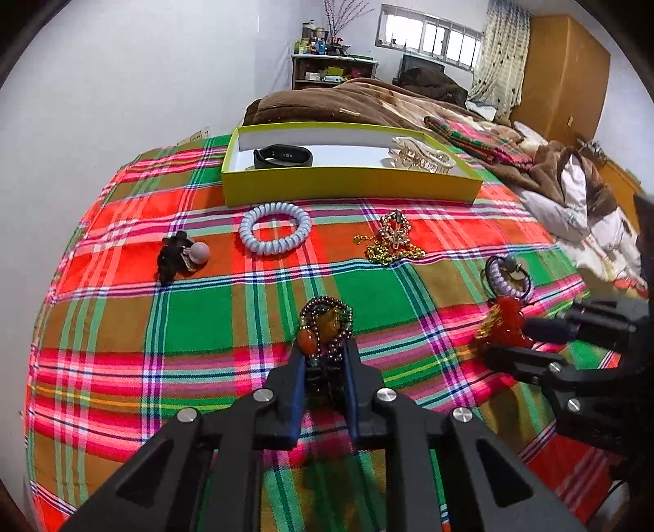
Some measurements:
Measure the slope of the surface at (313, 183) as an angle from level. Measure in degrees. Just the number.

90

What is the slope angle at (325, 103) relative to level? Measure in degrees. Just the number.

11

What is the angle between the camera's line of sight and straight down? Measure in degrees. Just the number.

43

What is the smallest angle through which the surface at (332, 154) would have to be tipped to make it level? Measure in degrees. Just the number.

0

